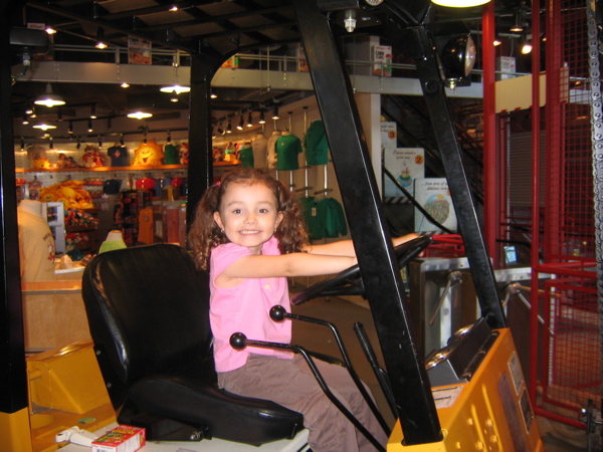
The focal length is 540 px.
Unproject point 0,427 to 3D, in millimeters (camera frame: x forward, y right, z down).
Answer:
(1530, -850, 569)

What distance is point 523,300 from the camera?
340 cm

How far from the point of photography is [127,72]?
239 inches

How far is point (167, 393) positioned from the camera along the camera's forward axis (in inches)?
67.6

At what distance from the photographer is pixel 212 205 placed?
209 centimetres

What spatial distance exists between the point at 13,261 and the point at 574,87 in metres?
3.66

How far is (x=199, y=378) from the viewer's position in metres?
2.07

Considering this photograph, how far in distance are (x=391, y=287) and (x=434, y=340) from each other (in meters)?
2.38

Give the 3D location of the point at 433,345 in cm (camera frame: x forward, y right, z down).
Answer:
(342, 83, 75)

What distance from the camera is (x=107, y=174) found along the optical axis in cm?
1273

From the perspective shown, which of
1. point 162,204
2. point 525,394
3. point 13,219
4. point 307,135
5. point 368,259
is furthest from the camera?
point 162,204

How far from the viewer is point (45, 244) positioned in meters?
4.39

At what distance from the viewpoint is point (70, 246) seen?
25.5ft

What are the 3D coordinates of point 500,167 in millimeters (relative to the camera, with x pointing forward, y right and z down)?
(5746, 2116, -624)

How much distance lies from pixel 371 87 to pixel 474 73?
1993 mm

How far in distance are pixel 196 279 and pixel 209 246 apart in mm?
180

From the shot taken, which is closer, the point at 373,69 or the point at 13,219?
the point at 13,219

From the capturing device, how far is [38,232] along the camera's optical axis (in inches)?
172

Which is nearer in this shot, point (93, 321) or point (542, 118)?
point (93, 321)

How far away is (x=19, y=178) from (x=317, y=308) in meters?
8.34

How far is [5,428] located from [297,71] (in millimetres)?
5735

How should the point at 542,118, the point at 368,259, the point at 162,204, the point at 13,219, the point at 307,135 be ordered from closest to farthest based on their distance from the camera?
the point at 368,259 → the point at 13,219 → the point at 542,118 → the point at 307,135 → the point at 162,204
